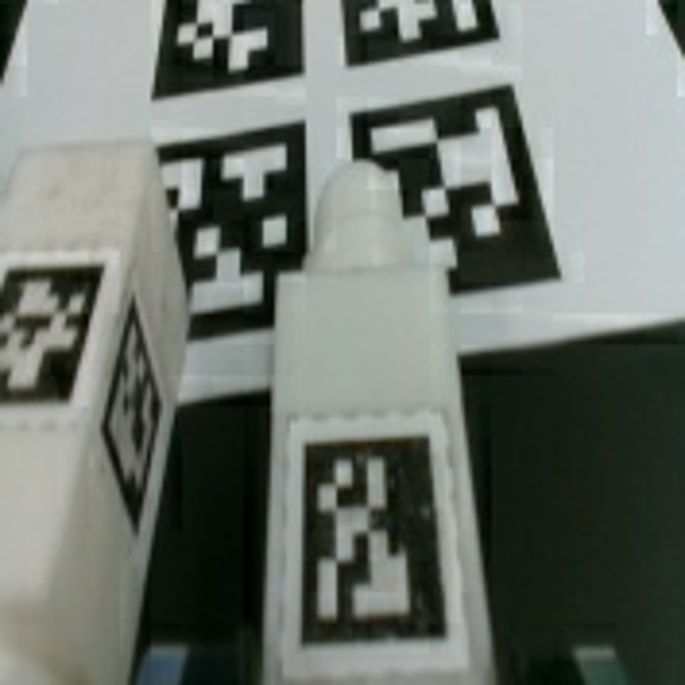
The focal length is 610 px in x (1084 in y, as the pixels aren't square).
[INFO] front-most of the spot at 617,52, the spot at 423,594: The spot at 423,594
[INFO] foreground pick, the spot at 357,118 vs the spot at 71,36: The spot at 357,118
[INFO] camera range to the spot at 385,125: 17.7 centimetres
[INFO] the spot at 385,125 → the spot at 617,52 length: 7.0 centimetres
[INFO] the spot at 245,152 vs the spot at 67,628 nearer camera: The spot at 67,628
